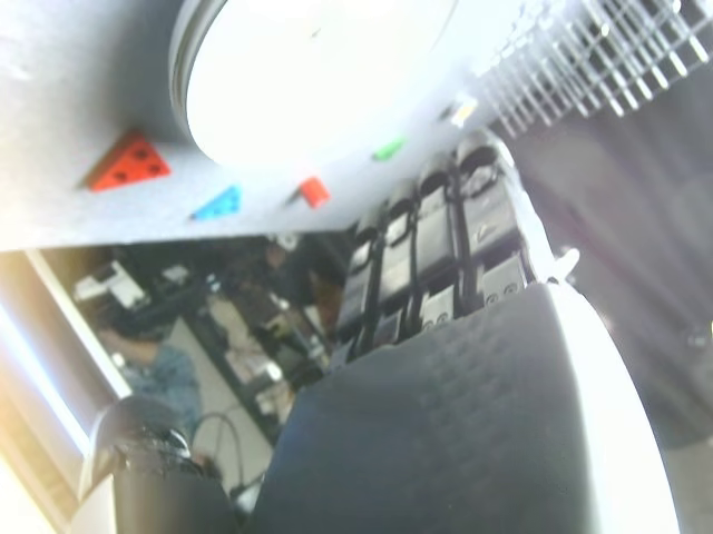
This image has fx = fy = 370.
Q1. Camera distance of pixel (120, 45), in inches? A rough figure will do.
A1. 6 in.

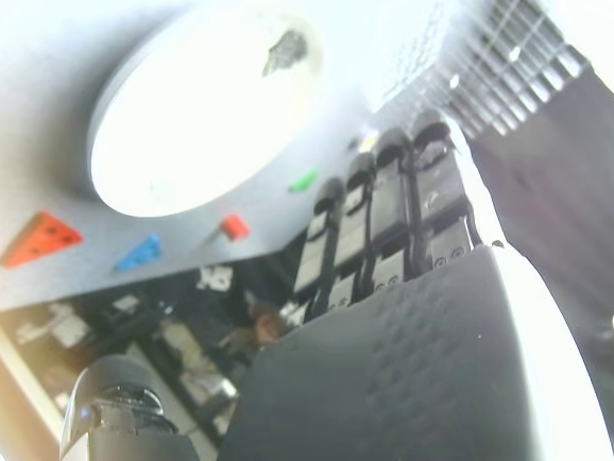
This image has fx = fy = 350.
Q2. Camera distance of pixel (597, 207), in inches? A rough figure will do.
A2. 30 in.

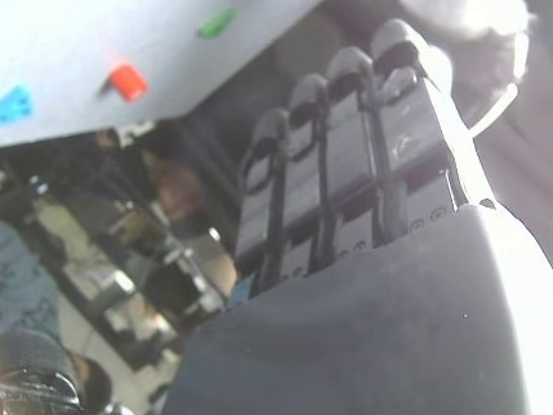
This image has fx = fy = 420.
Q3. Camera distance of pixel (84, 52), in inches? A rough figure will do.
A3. 15 in.

